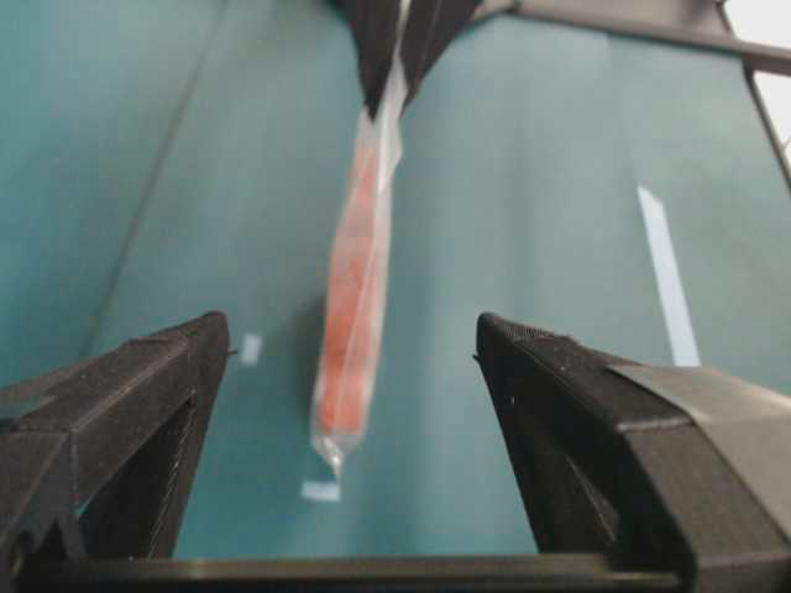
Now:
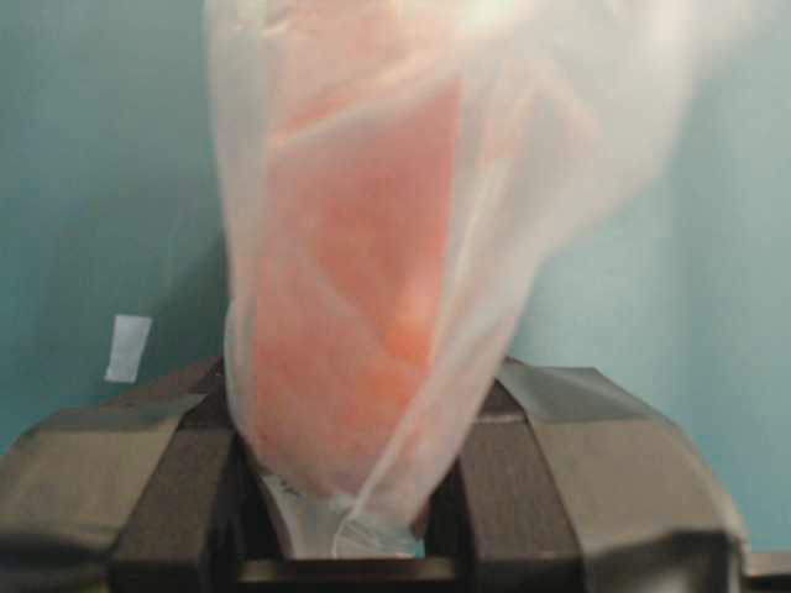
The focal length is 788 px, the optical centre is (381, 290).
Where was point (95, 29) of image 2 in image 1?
[235, 210]
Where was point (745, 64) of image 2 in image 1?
[549, 242]
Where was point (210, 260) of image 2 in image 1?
[290, 313]
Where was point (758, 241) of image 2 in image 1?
[542, 321]
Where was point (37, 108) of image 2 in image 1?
[210, 244]
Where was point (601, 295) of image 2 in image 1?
[466, 339]
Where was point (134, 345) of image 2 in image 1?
[257, 345]
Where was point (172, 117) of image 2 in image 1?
[272, 252]
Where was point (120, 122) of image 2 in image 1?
[248, 253]
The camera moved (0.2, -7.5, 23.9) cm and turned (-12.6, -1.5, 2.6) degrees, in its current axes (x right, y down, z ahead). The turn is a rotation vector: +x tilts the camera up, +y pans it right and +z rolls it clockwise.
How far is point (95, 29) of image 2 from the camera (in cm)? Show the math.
Match in image 1: (235, 210)
Lens distortion: small
Corrected for the turn = (235, 210) rotated by (12.6, 1.5, -2.6) degrees = (242, 35)
Shift in x = 242 - 95 = 147 px
Pixels from centre = 242 - 381 = -139 px
Depth = (focal length × move right - pixels from centre × move ahead) / shift = (788 × 0.2 - (-139) × 23.9) / 147 = (157.6 - (-3322.1)) / 147 = 3479.7 / 147 = 23.7 cm
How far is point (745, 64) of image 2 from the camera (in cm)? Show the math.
Match in image 1: (549, 242)
Lens distortion: small
Corrected for the turn = (549, 242) rotated by (12.6, 1.5, -2.6) degrees = (571, 53)
Shift in x = 571 - 745 = -174 px
Pixels from centre = 571 - 381 = 190 px
Depth = (focal length × move right - pixels from centre × move ahead) / shift = (788 × 0.2 - 190 × 23.9) / (-174) = (157.6 - 4541) / (-174) = -4383.4 / (-174) = 25.2 cm
